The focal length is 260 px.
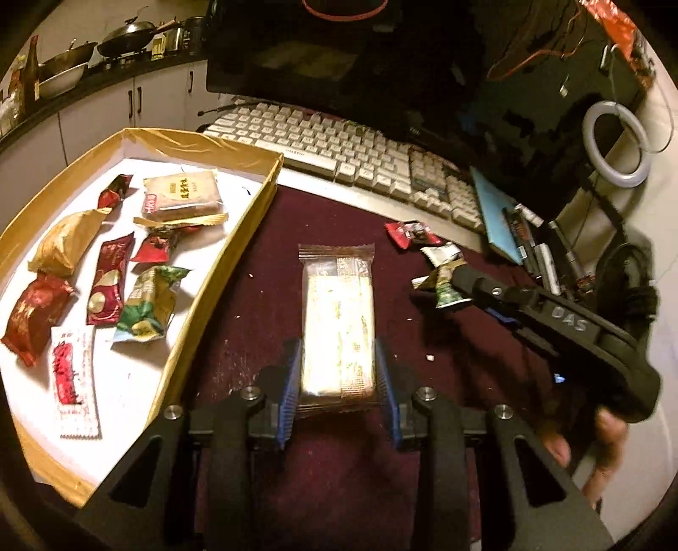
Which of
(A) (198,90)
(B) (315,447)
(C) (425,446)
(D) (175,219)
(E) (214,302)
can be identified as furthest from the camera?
(A) (198,90)

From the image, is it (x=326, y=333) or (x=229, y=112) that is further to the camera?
(x=229, y=112)

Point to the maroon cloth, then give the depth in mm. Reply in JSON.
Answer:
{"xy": [263, 305], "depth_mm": 175}

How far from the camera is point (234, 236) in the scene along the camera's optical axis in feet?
0.499

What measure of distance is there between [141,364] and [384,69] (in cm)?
42.7

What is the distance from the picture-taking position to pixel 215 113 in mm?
285

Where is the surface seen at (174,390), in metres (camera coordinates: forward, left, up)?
(0.097, 0.076, -0.052)

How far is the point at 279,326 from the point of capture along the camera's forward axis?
0.552 feet

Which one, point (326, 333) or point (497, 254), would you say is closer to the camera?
point (326, 333)

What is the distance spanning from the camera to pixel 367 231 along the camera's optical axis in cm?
26.1

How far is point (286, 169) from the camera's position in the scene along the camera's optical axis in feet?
0.936

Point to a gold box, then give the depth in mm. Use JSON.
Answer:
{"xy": [220, 271], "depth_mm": 144}

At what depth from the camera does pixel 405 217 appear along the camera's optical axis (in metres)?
0.299

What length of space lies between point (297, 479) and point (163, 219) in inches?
7.69

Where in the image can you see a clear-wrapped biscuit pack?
[338,322]

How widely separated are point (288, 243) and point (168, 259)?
0.102m

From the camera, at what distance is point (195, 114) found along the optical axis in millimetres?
1093

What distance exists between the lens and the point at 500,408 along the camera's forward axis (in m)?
0.064

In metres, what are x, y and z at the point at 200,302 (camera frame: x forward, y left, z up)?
(0.118, 0.069, -0.011)

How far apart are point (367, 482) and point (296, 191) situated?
269 mm
